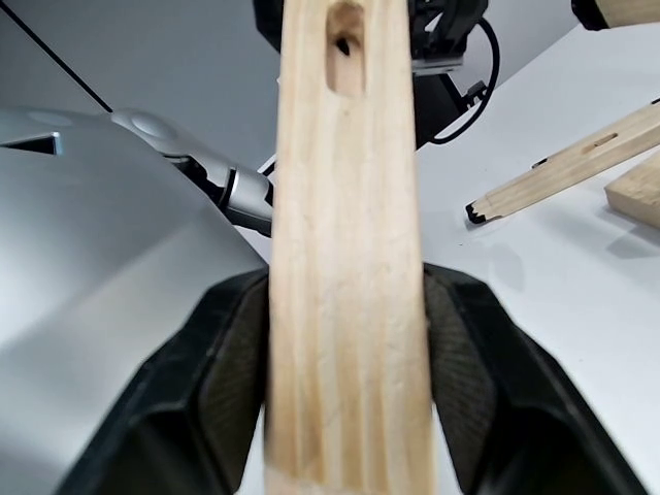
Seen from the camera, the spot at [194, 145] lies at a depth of 29.7 cm.
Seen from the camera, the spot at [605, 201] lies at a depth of 26.3 cm.
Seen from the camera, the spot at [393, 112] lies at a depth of 8.6 cm.
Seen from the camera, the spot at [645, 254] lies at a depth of 21.0 cm.
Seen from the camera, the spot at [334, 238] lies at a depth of 8.0 cm.
